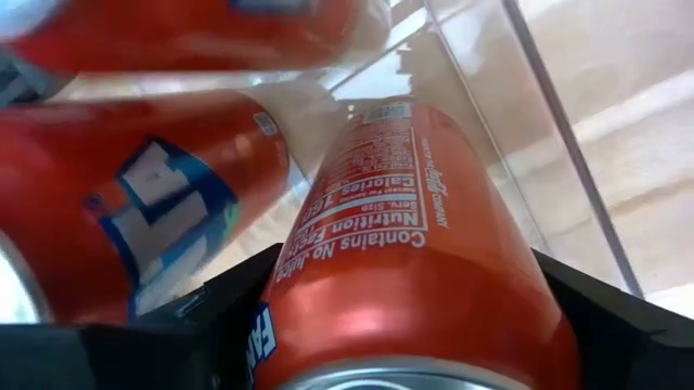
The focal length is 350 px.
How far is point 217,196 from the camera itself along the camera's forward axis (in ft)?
0.369

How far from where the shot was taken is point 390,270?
5.9 centimetres

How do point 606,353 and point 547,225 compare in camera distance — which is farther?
point 547,225

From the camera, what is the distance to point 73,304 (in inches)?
2.76

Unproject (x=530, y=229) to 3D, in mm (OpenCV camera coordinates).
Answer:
(86, 14, 167)

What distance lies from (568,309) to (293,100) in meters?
0.140

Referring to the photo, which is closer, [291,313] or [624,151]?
[291,313]

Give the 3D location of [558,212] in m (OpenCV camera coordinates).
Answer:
(0.097, 0.006, 0.161)

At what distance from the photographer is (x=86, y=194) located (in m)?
0.076

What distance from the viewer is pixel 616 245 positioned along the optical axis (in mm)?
161

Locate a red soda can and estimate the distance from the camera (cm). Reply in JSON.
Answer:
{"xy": [412, 238], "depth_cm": 6.3}

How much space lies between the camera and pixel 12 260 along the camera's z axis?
0.063 meters

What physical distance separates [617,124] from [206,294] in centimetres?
16.6

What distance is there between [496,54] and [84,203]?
150 millimetres

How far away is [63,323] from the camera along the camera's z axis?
2.68 inches

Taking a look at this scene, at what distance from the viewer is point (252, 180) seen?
13.5cm

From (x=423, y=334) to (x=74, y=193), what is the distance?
7.6 centimetres

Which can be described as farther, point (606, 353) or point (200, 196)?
point (200, 196)
